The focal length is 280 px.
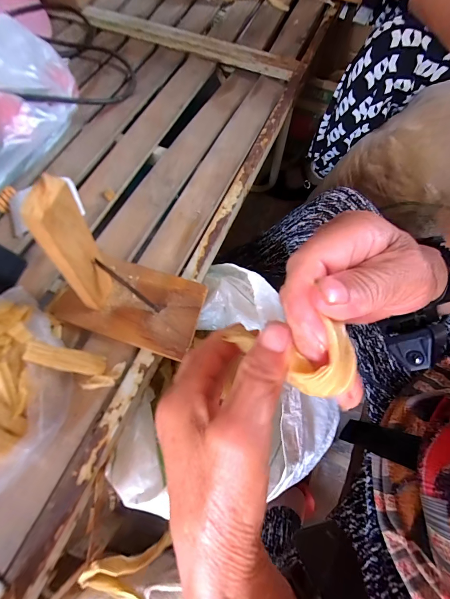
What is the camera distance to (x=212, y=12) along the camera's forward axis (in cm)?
65.2

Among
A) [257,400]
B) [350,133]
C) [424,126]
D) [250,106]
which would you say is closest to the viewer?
[257,400]

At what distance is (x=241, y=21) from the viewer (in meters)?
0.67

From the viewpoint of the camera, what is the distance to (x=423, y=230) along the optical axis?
46.2 cm

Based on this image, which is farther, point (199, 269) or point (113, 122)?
point (113, 122)

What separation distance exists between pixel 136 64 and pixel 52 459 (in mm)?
702

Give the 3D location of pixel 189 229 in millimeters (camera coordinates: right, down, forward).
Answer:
(-52, -103, 416)

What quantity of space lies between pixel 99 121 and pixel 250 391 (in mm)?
582

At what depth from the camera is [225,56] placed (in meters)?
0.60

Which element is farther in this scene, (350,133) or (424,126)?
(350,133)

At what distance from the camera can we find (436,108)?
0.44m

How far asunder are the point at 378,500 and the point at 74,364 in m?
0.36

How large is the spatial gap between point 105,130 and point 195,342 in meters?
0.43

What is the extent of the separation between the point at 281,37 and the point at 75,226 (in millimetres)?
668

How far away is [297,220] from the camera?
449 mm

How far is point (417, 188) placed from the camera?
445 mm

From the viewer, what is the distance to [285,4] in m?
0.64

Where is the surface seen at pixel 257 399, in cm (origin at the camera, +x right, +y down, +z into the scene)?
(1.5, 4.6, 13.0)

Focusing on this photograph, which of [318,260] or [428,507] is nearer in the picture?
[318,260]

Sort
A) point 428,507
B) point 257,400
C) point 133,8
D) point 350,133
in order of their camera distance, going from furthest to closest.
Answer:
point 133,8, point 350,133, point 428,507, point 257,400

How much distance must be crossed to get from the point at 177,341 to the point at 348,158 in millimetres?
513

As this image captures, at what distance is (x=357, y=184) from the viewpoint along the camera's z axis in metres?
0.54

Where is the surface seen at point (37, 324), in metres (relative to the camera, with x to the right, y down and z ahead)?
(-0.216, 0.029, 0.324)
